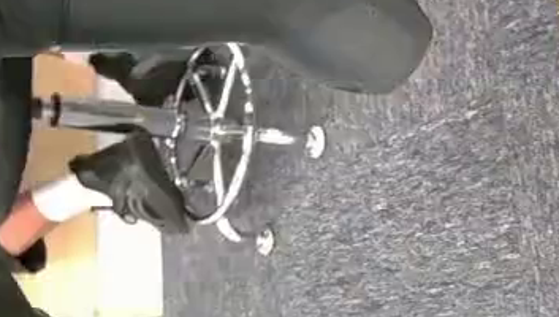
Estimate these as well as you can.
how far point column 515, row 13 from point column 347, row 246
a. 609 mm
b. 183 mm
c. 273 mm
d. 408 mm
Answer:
d.
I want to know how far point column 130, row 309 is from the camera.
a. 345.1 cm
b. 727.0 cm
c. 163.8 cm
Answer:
c.
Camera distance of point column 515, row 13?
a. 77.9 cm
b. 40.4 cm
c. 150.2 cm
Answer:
a.
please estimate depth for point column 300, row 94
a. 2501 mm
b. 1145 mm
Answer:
b.
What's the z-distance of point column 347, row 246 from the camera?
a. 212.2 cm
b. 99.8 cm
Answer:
b.
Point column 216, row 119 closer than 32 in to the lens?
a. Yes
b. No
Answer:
b.
